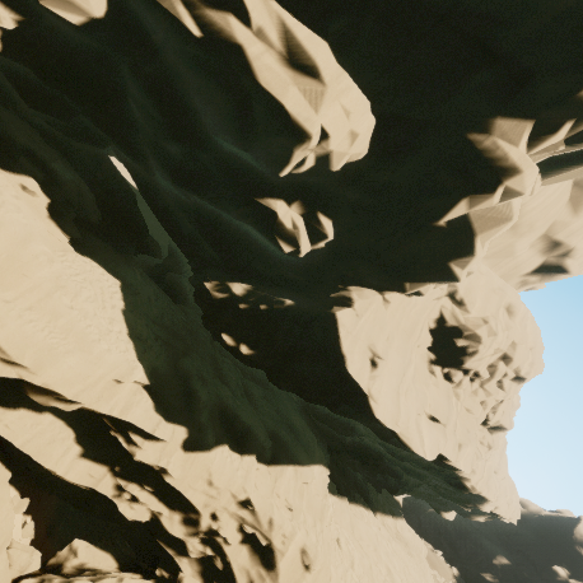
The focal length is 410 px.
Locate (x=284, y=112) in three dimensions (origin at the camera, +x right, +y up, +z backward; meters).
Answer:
(-0.24, 4.57, -10.60)

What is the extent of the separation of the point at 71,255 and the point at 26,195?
255 cm

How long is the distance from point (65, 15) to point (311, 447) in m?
19.6

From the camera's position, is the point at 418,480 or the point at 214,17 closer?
the point at 214,17

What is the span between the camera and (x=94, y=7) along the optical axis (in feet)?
32.8

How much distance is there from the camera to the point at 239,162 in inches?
567

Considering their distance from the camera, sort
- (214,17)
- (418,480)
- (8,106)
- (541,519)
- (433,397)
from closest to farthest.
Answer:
(214,17) < (8,106) < (433,397) < (418,480) < (541,519)

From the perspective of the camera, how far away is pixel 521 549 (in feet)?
208

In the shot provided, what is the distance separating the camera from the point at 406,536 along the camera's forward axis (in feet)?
114

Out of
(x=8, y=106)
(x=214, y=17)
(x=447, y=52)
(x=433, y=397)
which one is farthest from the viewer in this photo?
(x=433, y=397)

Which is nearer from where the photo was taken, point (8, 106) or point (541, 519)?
point (8, 106)

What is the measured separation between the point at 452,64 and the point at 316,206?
575 centimetres

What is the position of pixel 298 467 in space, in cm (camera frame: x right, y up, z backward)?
(23, -800, -1837)

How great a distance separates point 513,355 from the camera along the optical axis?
20.6 metres

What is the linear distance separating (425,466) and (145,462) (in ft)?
51.8

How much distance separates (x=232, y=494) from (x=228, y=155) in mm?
12386

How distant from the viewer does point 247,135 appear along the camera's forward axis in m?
12.1

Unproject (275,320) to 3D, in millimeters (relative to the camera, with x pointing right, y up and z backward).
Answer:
(-699, -1137, -15883)

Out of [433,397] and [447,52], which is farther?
[433,397]

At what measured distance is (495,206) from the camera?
1574cm

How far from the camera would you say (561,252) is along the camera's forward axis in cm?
2923

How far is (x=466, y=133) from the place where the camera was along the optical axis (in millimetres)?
13873

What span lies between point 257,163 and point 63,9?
6.74 meters
